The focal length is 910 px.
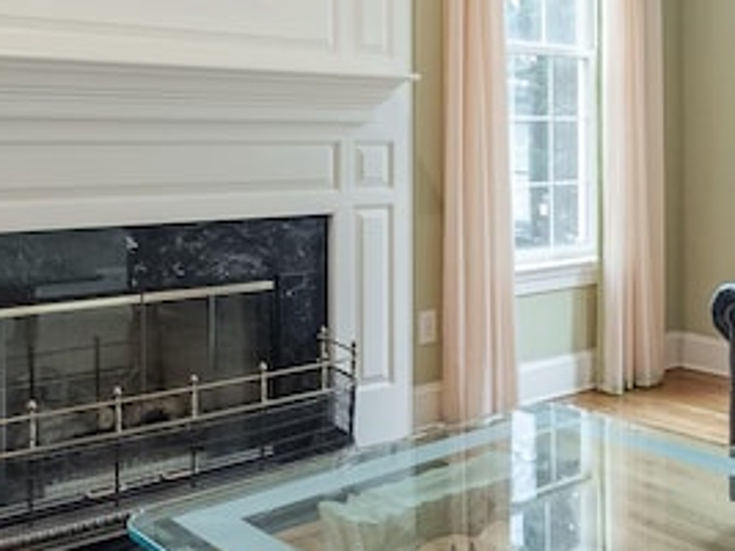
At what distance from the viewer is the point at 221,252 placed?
3.04 m

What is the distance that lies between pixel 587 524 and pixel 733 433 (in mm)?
1432

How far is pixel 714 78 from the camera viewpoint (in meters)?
4.64

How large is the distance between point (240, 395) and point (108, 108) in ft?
3.57

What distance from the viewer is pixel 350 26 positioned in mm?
3281

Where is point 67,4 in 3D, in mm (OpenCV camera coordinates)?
(-900, -810, 2613)

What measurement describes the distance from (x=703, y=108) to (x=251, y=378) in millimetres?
2913

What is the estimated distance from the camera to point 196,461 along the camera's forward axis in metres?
2.89

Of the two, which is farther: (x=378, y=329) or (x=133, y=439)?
(x=378, y=329)

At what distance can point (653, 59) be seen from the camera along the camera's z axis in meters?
4.45

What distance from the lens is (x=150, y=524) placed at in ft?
5.43

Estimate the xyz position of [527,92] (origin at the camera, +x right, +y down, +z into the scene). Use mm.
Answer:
(727, -844, 4159)

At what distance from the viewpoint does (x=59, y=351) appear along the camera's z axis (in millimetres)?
2748

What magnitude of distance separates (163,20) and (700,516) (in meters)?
2.03

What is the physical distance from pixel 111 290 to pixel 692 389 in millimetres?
2901

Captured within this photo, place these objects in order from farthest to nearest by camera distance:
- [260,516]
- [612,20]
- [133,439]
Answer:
[612,20], [133,439], [260,516]

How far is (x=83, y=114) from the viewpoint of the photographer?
264 cm

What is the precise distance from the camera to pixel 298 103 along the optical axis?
3.08 metres

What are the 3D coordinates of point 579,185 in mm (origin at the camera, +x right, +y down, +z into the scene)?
(1012, -441, 4435)

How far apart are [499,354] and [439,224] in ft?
1.94

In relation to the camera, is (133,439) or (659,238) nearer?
(133,439)

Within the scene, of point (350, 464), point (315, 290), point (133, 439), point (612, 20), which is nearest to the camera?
point (350, 464)

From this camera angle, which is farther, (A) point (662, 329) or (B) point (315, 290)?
(A) point (662, 329)
